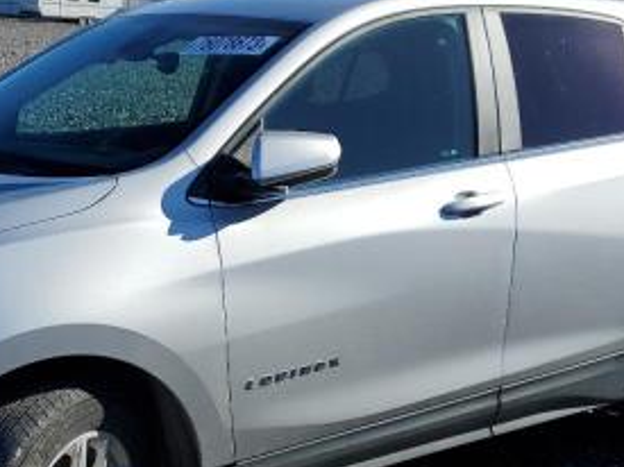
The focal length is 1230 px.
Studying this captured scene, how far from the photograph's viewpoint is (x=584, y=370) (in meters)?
4.56

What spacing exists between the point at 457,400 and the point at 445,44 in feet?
3.92

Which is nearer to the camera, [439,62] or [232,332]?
[232,332]

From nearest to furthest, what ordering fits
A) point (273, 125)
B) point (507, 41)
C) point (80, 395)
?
point (80, 395)
point (273, 125)
point (507, 41)

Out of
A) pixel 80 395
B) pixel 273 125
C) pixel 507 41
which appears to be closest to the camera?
pixel 80 395

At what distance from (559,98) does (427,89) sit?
0.62m

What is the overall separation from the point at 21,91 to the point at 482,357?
6.10ft

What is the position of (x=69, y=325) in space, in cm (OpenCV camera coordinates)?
(-61, 23, 302)

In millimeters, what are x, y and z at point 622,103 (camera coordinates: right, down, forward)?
(1153, -479, 4784)

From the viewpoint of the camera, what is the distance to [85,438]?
3163 millimetres

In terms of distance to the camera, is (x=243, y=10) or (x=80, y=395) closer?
(x=80, y=395)

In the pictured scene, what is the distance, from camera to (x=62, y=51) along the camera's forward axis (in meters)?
4.61

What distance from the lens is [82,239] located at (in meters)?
3.16

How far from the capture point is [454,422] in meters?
4.14

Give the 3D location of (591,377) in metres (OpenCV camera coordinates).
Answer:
(1.02, 0.53, 4.59)

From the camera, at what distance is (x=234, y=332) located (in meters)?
3.40

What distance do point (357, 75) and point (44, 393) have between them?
4.97 ft

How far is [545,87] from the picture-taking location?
4.50 m

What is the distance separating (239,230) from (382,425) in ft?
2.84

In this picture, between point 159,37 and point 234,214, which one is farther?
point 159,37

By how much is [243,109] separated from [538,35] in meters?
1.39

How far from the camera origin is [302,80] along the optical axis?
150 inches

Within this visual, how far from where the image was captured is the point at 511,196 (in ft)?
13.7
